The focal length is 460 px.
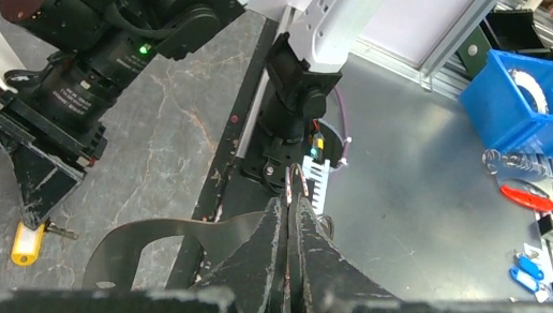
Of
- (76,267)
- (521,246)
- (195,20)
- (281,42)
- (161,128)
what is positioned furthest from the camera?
(521,246)

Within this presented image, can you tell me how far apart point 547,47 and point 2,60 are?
3.277 feet

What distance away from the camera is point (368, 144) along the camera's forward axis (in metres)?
0.712

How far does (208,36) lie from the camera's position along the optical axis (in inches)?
14.95

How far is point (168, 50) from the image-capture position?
36.7 centimetres

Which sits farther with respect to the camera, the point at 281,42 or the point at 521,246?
the point at 521,246

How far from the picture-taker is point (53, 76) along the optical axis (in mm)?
368

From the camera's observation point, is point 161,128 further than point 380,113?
No

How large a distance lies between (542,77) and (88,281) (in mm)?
859

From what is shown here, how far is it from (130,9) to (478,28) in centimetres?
78.6

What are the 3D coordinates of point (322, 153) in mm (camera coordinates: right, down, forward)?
(66, -4, 663)

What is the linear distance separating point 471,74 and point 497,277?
45.7 cm

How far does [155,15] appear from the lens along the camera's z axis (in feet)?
1.159

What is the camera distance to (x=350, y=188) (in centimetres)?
64.5

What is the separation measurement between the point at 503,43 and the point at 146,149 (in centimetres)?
81.3

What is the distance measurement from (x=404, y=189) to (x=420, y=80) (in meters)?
0.278

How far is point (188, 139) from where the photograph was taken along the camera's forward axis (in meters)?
0.593

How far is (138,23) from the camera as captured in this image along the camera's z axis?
346mm

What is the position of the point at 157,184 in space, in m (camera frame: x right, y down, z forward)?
(-0.137, 0.032, 0.540)

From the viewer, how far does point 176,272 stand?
0.488 m

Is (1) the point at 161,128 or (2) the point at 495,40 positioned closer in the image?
(1) the point at 161,128

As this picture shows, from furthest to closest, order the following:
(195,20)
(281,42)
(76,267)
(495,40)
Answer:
(495,40), (281,42), (76,267), (195,20)

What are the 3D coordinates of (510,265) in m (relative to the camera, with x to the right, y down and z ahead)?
(0.346, 0.160, 0.670)
